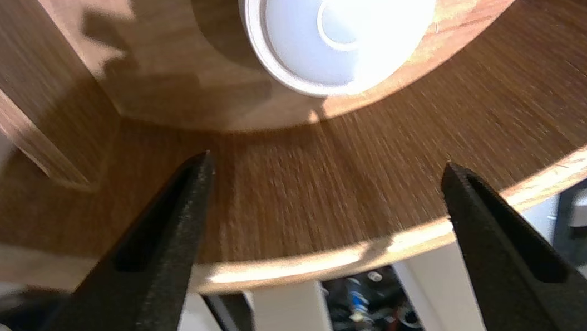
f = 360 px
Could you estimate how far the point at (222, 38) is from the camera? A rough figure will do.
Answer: 20 centimetres.
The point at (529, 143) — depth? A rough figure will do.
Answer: 17 centimetres.
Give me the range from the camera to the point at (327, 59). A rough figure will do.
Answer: 15 centimetres.
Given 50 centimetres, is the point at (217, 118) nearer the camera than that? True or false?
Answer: True.
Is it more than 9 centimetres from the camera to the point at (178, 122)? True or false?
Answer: True.
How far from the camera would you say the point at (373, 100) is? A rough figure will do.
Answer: 24 centimetres.
